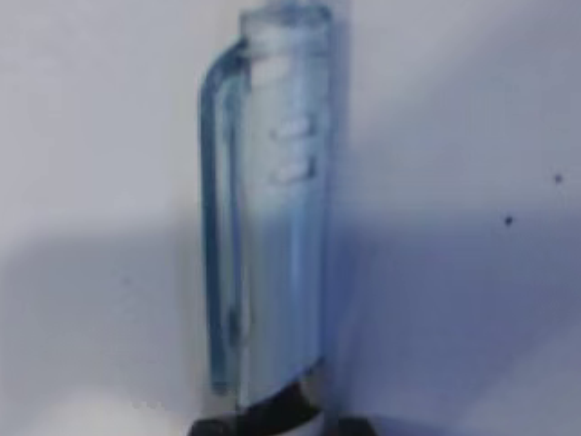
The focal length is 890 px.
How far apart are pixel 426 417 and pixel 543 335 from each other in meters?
0.018

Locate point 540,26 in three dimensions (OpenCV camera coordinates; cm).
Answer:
(2.9, -2.2, 10.5)

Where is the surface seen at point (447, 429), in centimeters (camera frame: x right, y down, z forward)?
(2.1, 2.8, 11.5)

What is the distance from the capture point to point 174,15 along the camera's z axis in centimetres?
10.9

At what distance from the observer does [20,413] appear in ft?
0.398

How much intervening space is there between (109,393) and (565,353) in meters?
0.060

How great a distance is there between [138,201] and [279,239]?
22 mm

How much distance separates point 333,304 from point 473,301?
0.69 inches

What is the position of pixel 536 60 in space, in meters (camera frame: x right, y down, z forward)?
(0.029, -0.018, 0.106)

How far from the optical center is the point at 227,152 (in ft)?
0.338

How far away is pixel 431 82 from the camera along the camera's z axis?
10.8 centimetres

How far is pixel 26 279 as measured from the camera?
0.117 meters

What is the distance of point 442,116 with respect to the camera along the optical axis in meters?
0.108

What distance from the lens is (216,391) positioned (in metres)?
0.110

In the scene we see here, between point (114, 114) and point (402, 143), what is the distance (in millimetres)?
36

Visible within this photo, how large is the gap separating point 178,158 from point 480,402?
50 mm

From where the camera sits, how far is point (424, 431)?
116 millimetres

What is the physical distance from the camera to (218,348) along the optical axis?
108 mm
